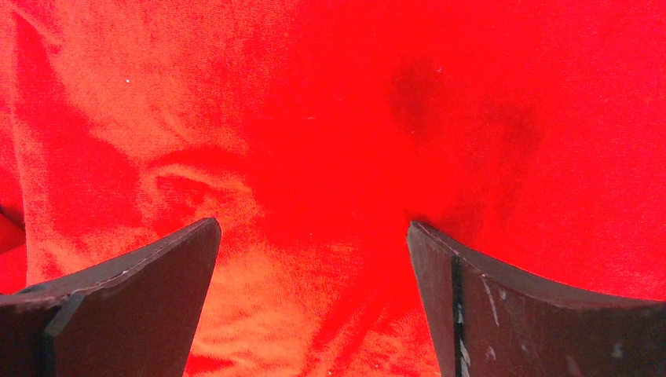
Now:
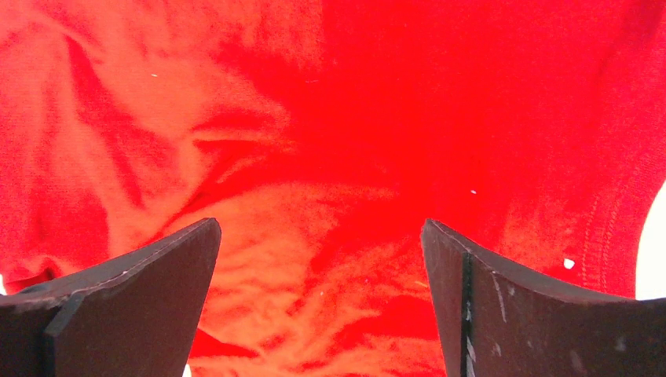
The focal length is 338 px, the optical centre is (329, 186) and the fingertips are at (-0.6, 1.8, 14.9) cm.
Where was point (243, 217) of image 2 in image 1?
[231, 287]
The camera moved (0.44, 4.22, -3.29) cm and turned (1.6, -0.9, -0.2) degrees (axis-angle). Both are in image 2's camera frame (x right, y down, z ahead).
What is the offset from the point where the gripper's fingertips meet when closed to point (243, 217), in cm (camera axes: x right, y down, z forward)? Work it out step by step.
Same point in image 1: (231, 287)
Lens distortion: small
Without the rotation = (231, 287) rotated by (-1.6, 0.9, 0.2) degrees = (236, 297)
Shift in y = 297 − 217 = 80 px
Pixels from centre = 297 − 186 = 111 px
Depth = (focal length × move down − pixels from centre × move ahead) / shift = (338 × 4.22 − 111 × (-3.29)) / 80 = (1426.36 − (-365.19)) / 80 = 1791.55 / 80 = 22.4 cm
Right of the camera = (x − centre x) × depth / focal length = (243 − 329) × 22.4 / 338 = -5.7 cm
Down from the camera = (y − centre y) × depth / focal length = (217 − 186) × 22.4 / 338 = 2.1 cm
Offset = (right, down, depth) − fingertips = (-5.7, 2.1, 22.4) − (-0.6, 1.8, 14.9) = (-5.1, 0.3, 7.5) cm
Between the fingers? no
